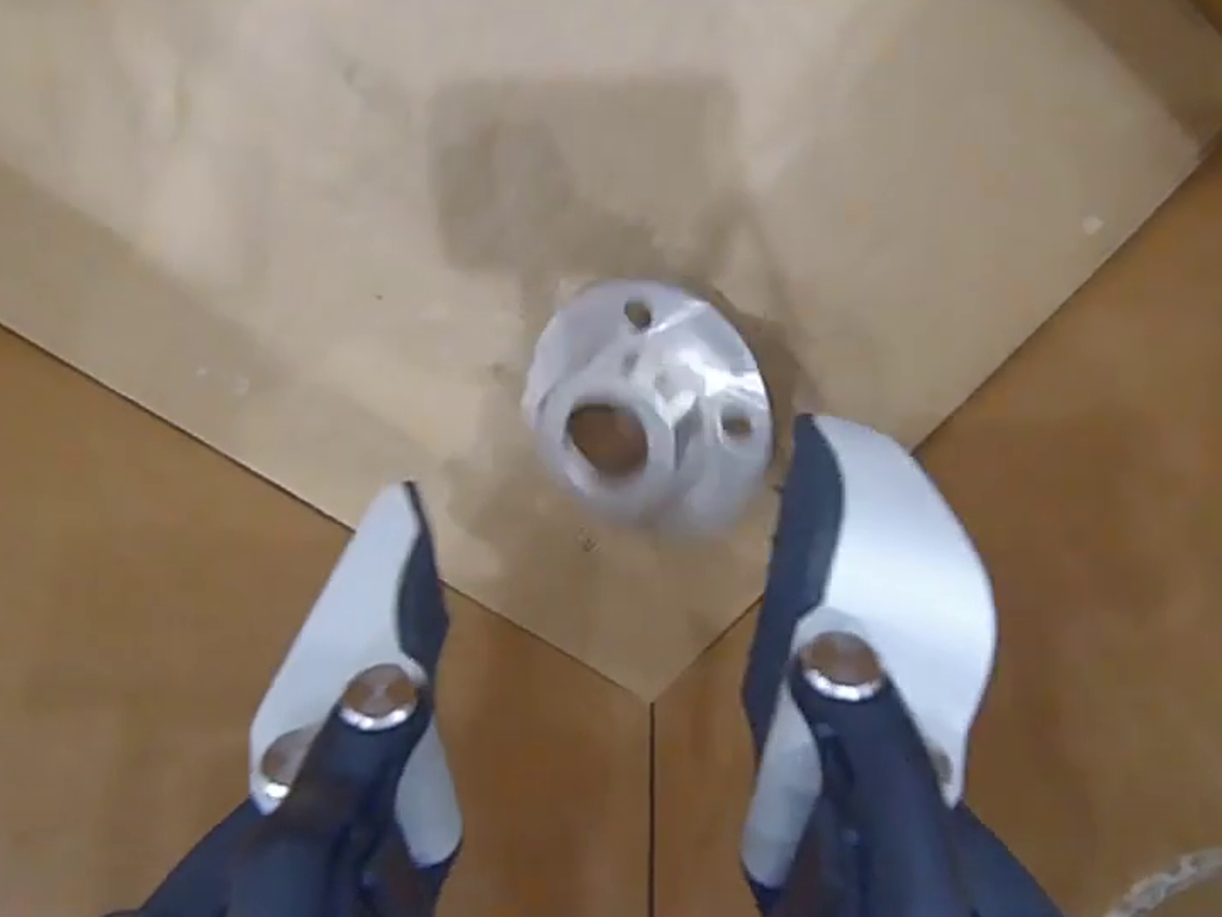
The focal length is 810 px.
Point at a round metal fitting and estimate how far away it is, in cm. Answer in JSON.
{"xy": [644, 403], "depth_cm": 18.0}
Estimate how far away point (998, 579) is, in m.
0.16
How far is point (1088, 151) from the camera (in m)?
0.17
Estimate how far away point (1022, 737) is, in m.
0.14
